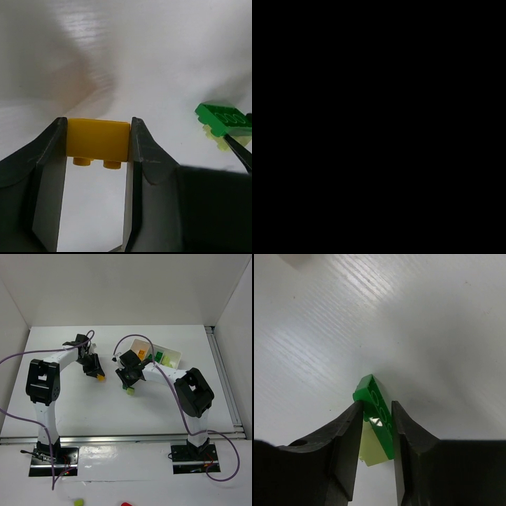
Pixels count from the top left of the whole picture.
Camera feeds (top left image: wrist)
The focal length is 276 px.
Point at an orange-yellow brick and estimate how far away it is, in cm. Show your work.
Pixel: (99, 139)
Edges: (96, 159), (99, 120)
Apparent size = √((99 − 96)² + (159 − 120)²) = 39 px
Physical size ≈ 1.9 cm
Depth = focal length × physical size ÷ apparent size = 276 × 1.9 ÷ 39 = 13.4 cm
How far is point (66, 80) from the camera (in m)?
0.15
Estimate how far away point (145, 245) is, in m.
0.07
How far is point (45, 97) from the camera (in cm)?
15.5
